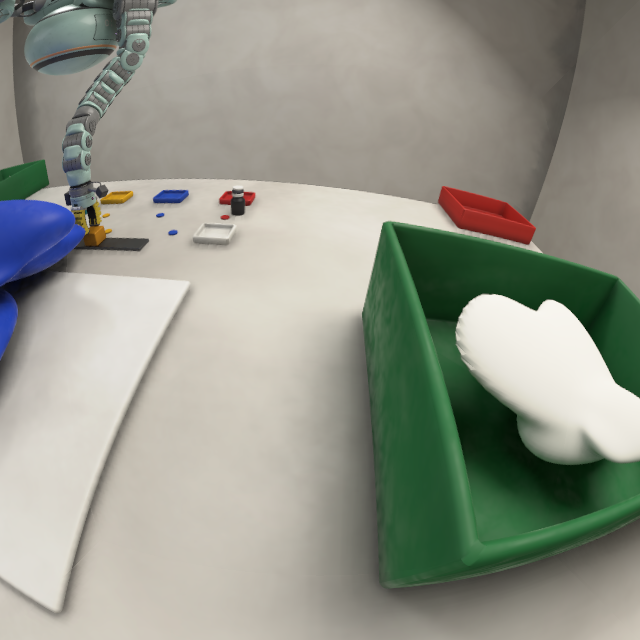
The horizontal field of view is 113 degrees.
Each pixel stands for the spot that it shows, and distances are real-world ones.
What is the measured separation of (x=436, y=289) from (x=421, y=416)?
14.30 inches

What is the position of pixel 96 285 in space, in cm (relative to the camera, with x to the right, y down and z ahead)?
(-48.2, -7.4, 58.5)

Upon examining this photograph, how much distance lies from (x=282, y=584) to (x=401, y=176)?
2600 millimetres

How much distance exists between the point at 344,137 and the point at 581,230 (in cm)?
182.7

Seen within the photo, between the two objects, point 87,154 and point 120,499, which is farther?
point 87,154

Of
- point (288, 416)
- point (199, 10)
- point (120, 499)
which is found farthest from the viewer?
point (199, 10)

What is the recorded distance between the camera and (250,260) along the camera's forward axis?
74.1 centimetres

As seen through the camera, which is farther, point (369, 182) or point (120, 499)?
point (369, 182)

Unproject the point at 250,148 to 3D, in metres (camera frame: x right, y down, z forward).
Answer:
(-0.535, -1.321, 2.229)

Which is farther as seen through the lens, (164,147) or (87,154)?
(164,147)

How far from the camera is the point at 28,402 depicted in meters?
0.352

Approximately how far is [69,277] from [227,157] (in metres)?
2.055

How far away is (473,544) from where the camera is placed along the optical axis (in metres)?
0.151

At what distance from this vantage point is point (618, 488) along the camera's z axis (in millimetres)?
330

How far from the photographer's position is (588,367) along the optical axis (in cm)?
36.1

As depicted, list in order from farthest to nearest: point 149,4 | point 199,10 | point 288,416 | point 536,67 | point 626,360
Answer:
point 536,67 > point 199,10 > point 149,4 > point 626,360 > point 288,416

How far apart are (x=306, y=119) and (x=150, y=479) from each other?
2420 mm

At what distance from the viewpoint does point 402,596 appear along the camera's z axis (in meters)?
0.261

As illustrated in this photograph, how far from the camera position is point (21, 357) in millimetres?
410

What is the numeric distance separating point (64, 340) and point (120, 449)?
0.840 feet

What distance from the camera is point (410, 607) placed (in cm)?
25.0

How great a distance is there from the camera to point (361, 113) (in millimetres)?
2033

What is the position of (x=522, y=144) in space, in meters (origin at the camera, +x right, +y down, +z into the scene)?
(1.659, -1.437, 2.033)
